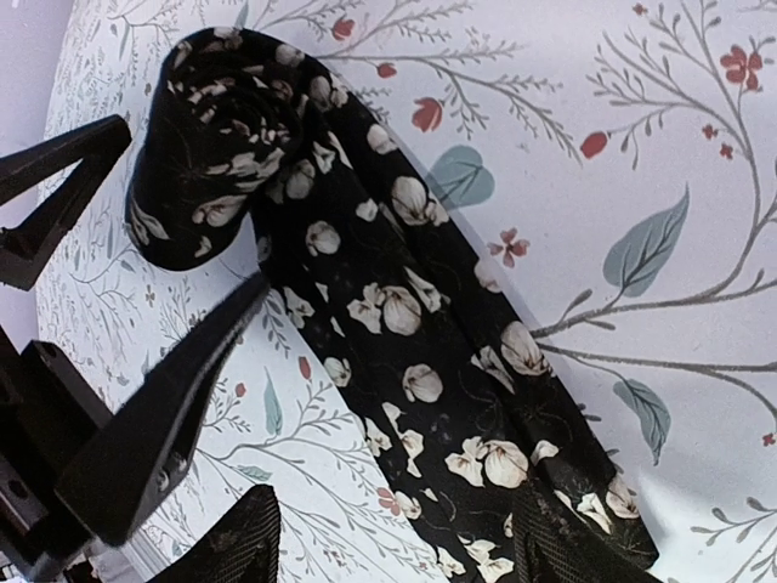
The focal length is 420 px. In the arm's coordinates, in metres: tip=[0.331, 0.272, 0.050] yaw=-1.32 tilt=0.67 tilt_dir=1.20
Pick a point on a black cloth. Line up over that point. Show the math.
Black cloth: at (478, 437)
Spot straight below the gripper: (446, 456)
Gap right in the image ≈ 0.009 m
Gap up in the image ≈ 0.008 m
Image right, in the arm's axes = (cos(yaw), sin(yaw)) = (cos(-1.32), sin(-1.32)) = (0.248, -0.969)
Image up, in the arm's axes = (-sin(yaw), cos(yaw)) = (0.969, 0.248)
Move = gap right * image right + gap up * image up = 0.009 * (0.248, -0.969) + 0.008 * (0.969, 0.248) = (0.010, -0.007) m
Target = tip + move = (0.331, 0.272) + (0.010, -0.007) = (0.341, 0.265) m
Distance to move = sqrt(0.010^2 + (-0.007)^2) = 0.012 m
Already lined up (within 0.02 m)? 0.012 < 0.02, so yes
